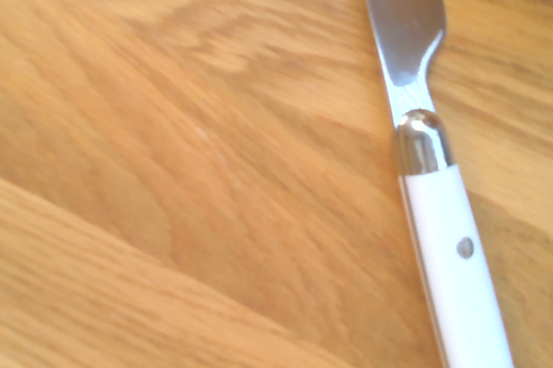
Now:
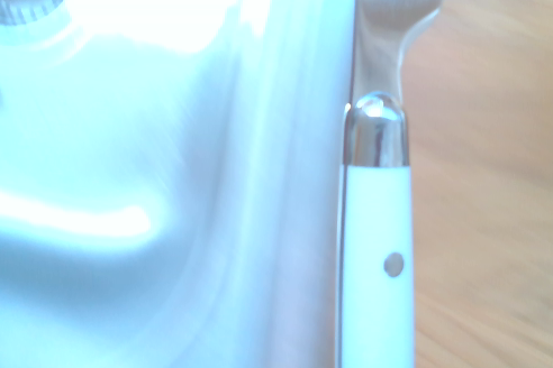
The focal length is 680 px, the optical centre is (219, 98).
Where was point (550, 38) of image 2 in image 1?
out of view
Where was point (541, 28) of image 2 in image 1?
out of view
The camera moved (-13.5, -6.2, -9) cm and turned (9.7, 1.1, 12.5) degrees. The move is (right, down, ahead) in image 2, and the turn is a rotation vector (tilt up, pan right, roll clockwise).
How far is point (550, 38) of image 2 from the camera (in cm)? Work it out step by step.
Match in image 1: out of view, so can't triangulate
Depth ≈ 24.7 cm
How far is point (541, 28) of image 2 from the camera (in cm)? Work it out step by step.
Match in image 1: out of view, so can't triangulate
Depth ≈ 24.8 cm
